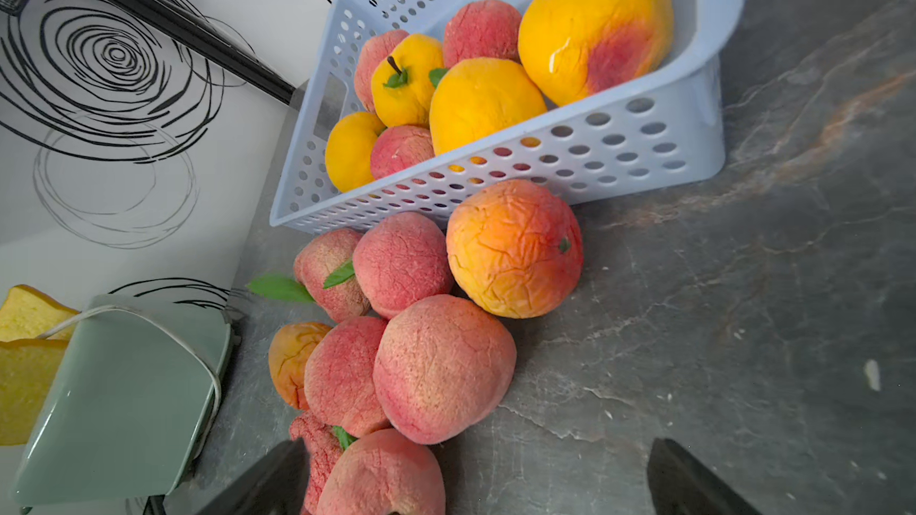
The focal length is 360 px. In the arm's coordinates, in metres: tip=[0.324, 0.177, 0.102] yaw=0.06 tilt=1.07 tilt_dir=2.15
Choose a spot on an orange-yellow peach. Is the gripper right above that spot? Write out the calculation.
Orange-yellow peach: pixel (515, 256)
Going straight down, the gripper lands at: (621, 441)
Offset right in the image ≈ -0.012 m
Offset up in the image ≈ 0.069 m
Image right, in the arm's axes = (cos(yaw), sin(yaw)) = (cos(0.06), sin(0.06)) = (0.998, 0.060)
Image up, in the arm's axes = (-sin(yaw), cos(yaw)) = (-0.060, 0.998)
Move = offset right × image right + offset up × image up = -0.012 × (0.998, 0.060) + 0.069 × (-0.060, 0.998) = (-0.016, 0.068) m
New position = tip + move = (0.324, 0.177) + (-0.016, 0.068) = (0.308, 0.245) m
Length of the move = √((-0.016)² + 0.068²) = 0.070 m
Lined up (within 0.02 m)? 0.070 ≥ 0.02, so no
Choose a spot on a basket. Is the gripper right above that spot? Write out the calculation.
Basket: pixel (635, 139)
Going straight down, the gripper lands at: (621, 441)
Offset right in the image ≈ 0.041 m
Offset up in the image ≈ 0.103 m
Image right, in the arm's axes = (cos(yaw), sin(yaw)) = (cos(0.06), sin(0.06)) = (0.998, 0.060)
Image up, in the arm's axes = (-sin(yaw), cos(yaw)) = (-0.060, 0.998)
Move = offset right × image right + offset up × image up = 0.041 × (0.998, 0.060) + 0.103 × (-0.060, 0.998) = (0.035, 0.105) m
New position = tip + move = (0.324, 0.177) + (0.035, 0.105) = (0.359, 0.282) m
Length of the move = √(0.035² + 0.105²) = 0.111 m
Lined up (within 0.02 m)? 0.111 ≥ 0.02, so no
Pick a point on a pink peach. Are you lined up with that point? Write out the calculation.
Pink peach: pixel (402, 269)
Going straight down, the gripper lands at: (621, 441)
Offset right in the image ≈ -0.095 m
Offset up in the image ≈ 0.083 m
Image right, in the arm's axes = (cos(yaw), sin(yaw)) = (cos(0.06), sin(0.06)) = (0.998, 0.060)
Image up, in the arm's axes = (-sin(yaw), cos(yaw)) = (-0.060, 0.998)
Move = offset right × image right + offset up × image up = -0.095 × (0.998, 0.060) + 0.083 × (-0.060, 0.998) = (-0.100, 0.077) m
New position = tip + move = (0.324, 0.177) + (-0.100, 0.077) = (0.224, 0.254) m
Length of the move = √((-0.100)² + 0.077²) = 0.126 m
Lined up (within 0.02 m)? 0.126 ≥ 0.02, so no
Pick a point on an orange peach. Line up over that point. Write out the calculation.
Orange peach: pixel (388, 477)
Going straight down, the gripper lands at: (621, 441)
Offset right in the image ≈ -0.100 m
Offset up in the image ≈ -0.017 m
Image right, in the arm's axes = (cos(yaw), sin(yaw)) = (cos(0.06), sin(0.06)) = (0.998, 0.060)
Image up, in the arm's axes = (-sin(yaw), cos(yaw)) = (-0.060, 0.998)
Move = offset right × image right + offset up × image up = -0.100 × (0.998, 0.060) + (-0.017) × (-0.060, 0.998) = (-0.099, -0.023) m
New position = tip + move = (0.324, 0.177) + (-0.099, -0.023) = (0.225, 0.154) m
Length of the move = √((-0.099)² + (-0.023)²) = 0.102 m
Lined up before the move (within 0.02 m)? 0.102 ≥ 0.02, so no
